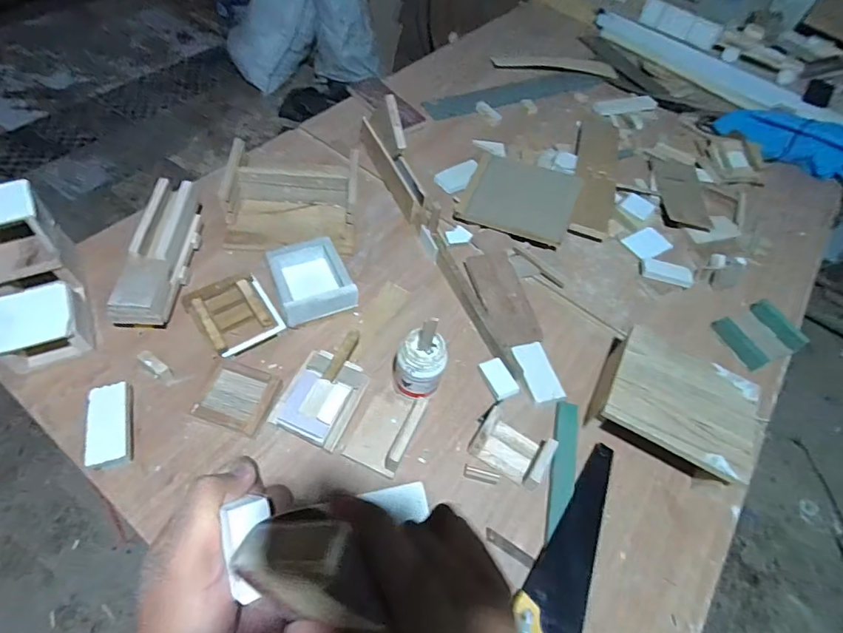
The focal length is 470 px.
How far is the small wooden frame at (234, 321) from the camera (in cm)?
82.2
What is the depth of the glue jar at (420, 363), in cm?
75.0
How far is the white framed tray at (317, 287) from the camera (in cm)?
87.5
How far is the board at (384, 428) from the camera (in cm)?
73.1
